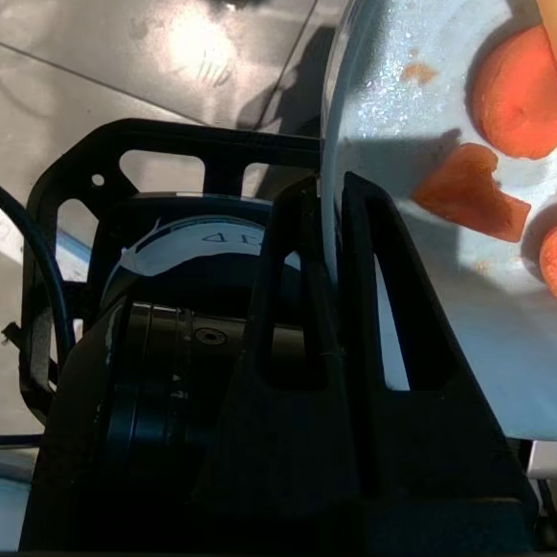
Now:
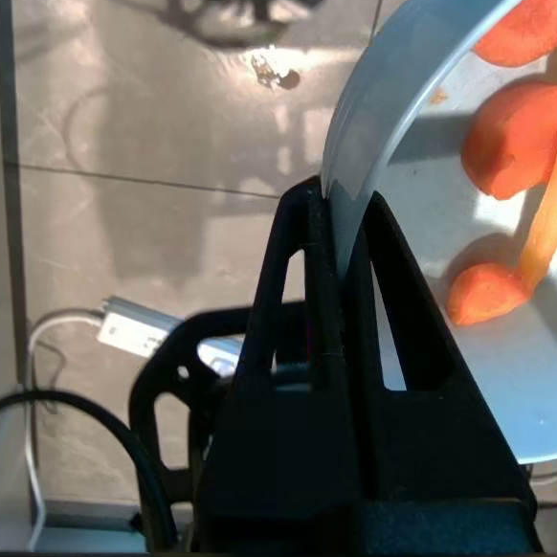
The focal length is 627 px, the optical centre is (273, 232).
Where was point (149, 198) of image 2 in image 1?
[65, 89]
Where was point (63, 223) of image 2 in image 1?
out of view
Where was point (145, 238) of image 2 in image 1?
[50, 133]
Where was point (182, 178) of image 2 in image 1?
[105, 76]
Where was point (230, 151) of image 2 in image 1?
[162, 60]
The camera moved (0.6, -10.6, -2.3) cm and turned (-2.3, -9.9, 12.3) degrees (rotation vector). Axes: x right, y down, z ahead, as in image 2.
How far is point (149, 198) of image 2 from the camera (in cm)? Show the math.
Same point in image 1: (65, 89)
Lens distortion: small
With the camera's turn undone = (65, 89) rotated by (2.3, 9.9, -12.3) degrees = (151, 104)
Disparity in y = 104 - 198 = -94 px
Pixels from centre = 104 - 232 = -128 px
Depth = (focal length * move down - pixels from centre * move ahead) / disparity = (627 * (-10.6) - (-128) * (-2.3)) / (-94) = (-6646.2 - 294.4) / (-94) = -6940.6 / (-94) = 73.8 cm
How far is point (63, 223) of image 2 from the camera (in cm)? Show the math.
Same point in image 1: out of view, so can't triangulate
Depth ≈ 75.2 cm
